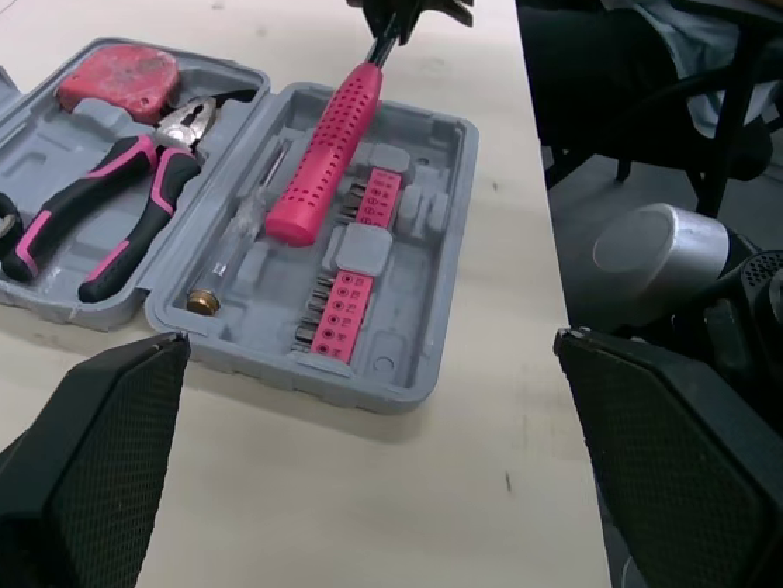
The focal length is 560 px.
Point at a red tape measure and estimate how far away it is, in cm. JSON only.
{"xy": [115, 85], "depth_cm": 31.9}
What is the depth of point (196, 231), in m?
0.252
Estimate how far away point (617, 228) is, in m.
0.410
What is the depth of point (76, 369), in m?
0.075
